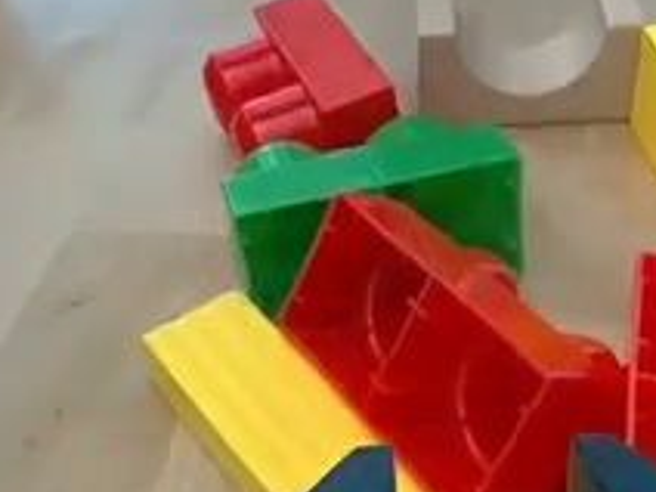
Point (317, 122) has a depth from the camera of 243 millimeters.
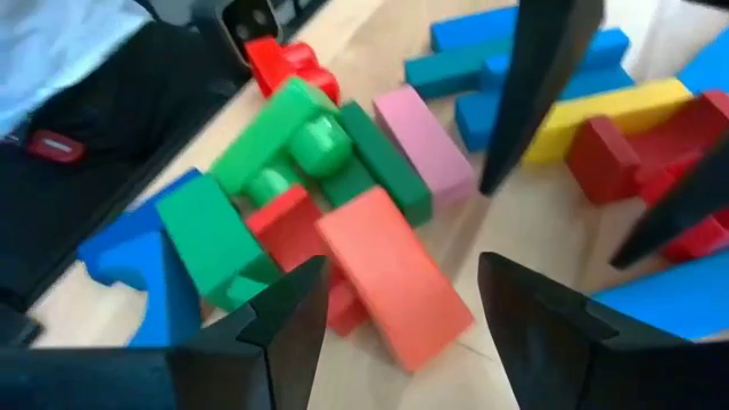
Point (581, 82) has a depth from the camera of 199 millimeters.
